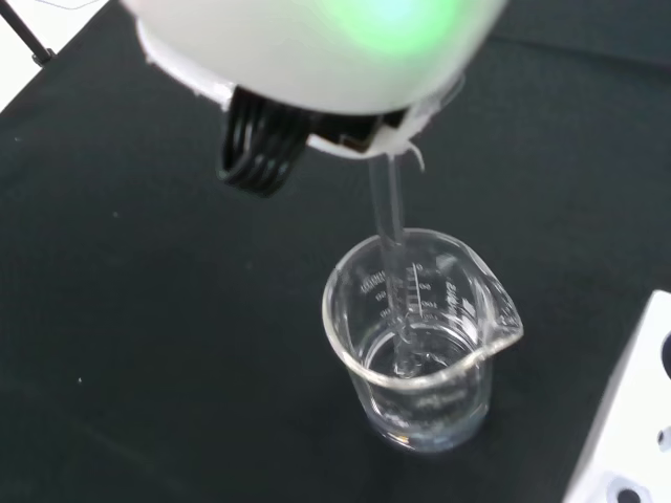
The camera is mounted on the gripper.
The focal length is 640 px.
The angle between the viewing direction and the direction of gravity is 34 degrees.
